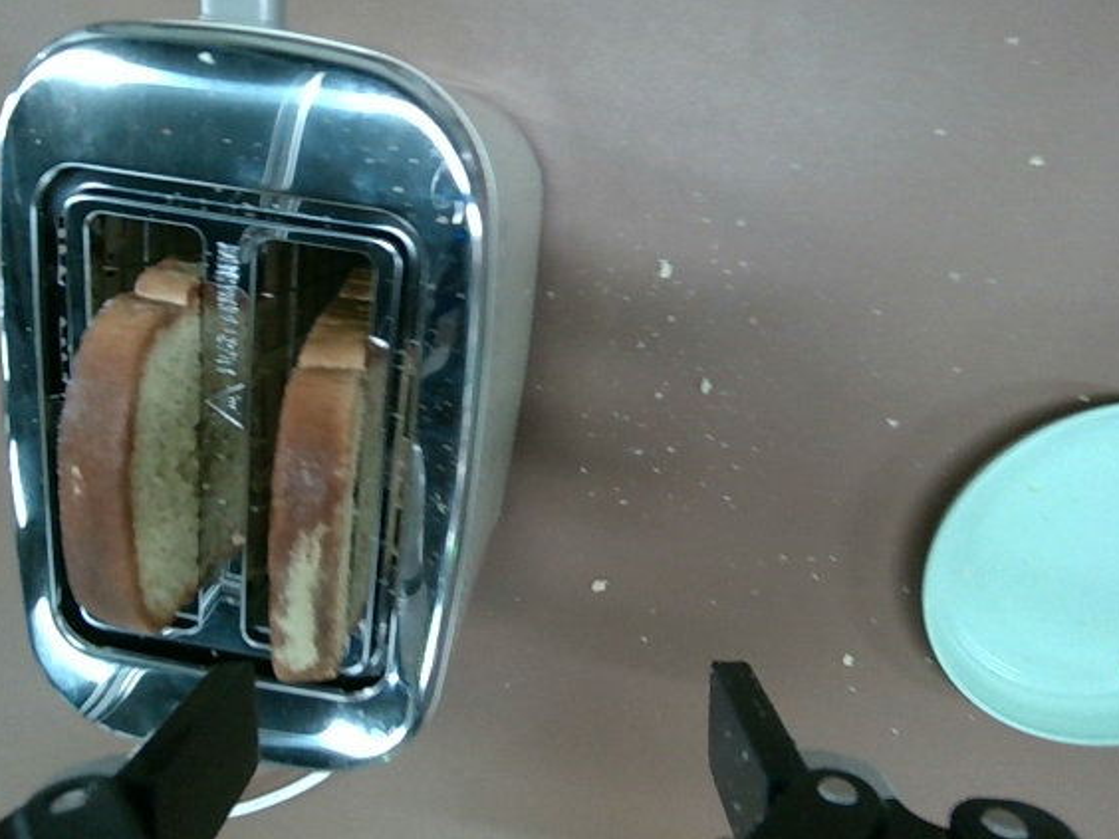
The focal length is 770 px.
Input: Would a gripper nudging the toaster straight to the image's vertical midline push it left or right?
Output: Right.
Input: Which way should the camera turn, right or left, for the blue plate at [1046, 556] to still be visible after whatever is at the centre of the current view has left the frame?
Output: Right.
